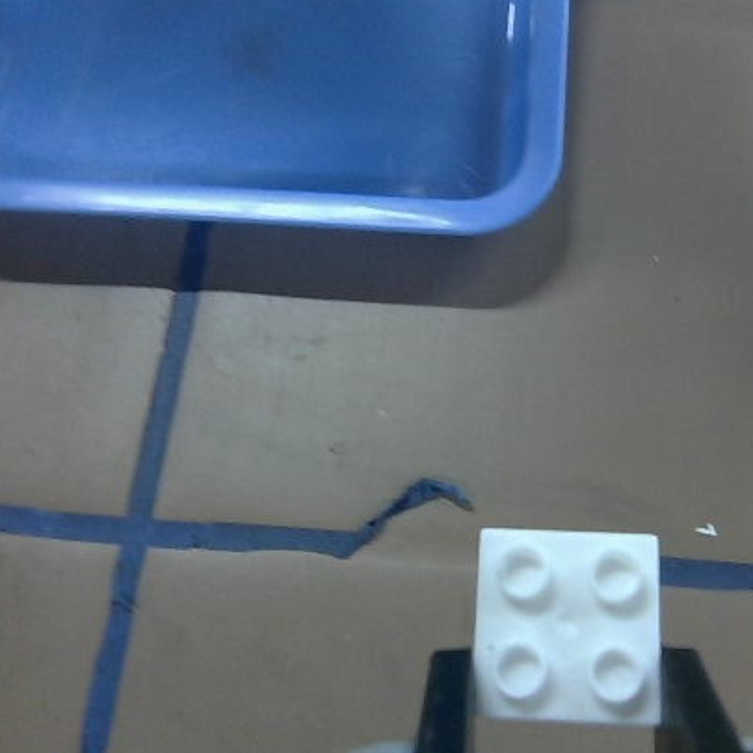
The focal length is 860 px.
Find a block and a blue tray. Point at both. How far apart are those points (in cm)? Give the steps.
Block: pixel (568, 638), depth ≈ 14.6 cm
Blue tray: pixel (350, 86), depth ≈ 37.2 cm
Offset across the image ≈ 18.9 cm
Depth offset = 37.2 − 14.6 = 22.6 cm
Straight-line distance = √(offset across the image² + depth offset²) = √(18.9² + 22.6²) = 29.5 cm
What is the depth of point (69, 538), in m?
0.306
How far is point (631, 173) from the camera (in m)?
0.356
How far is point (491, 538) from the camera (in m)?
0.152
